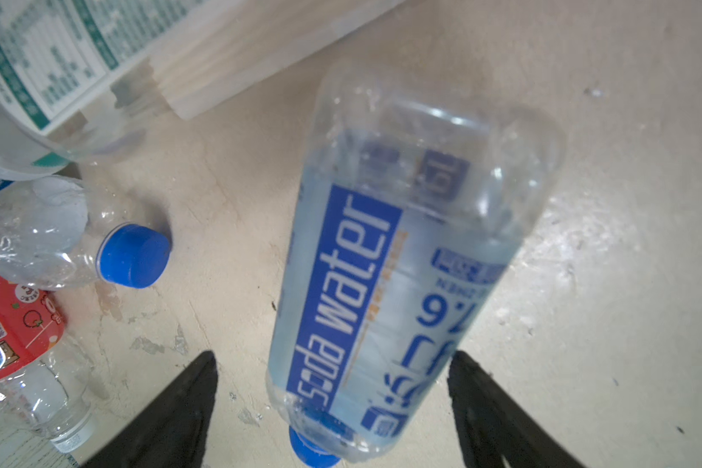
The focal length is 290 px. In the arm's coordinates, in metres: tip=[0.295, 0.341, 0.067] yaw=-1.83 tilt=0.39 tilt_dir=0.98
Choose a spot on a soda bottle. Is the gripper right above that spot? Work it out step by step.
Soda bottle: at (372, 277)
Where the gripper would land: (330, 374)
Error right in the picture: about 0.014 m
Error up in the picture: about 0.042 m
Picture right, in the arm's axes = (cos(yaw), sin(yaw)) = (cos(-1.83), sin(-1.83)) = (-0.256, -0.967)
Picture up, in the arm's axes = (-sin(yaw), cos(yaw)) = (0.967, -0.256)
Move = error right * picture right + error up * picture up = 0.014 * (-0.256, -0.967) + 0.042 * (0.967, -0.256) = (0.037, -0.024) m
Goal = tip + move = (0.295, 0.341) + (0.037, -0.024) = (0.332, 0.317) m
Distance to move = sqrt(0.037^2 + (-0.024)^2) = 0.044 m
Lined up (within 0.02 m)? 0.044 >= 0.02, so no
